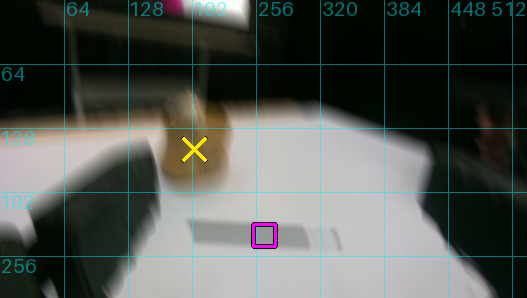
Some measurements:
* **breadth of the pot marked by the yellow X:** 2.9 inches
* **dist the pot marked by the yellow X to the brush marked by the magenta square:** 4.8 inches
